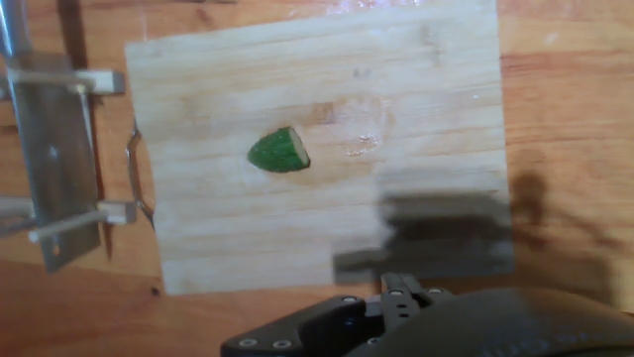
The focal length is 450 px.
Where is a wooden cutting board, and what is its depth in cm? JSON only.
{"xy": [377, 78], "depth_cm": 39.2}
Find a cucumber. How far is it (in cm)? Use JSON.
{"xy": [278, 155], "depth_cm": 37.7}
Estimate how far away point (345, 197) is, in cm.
41.0
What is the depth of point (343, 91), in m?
0.397
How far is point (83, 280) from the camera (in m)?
0.476
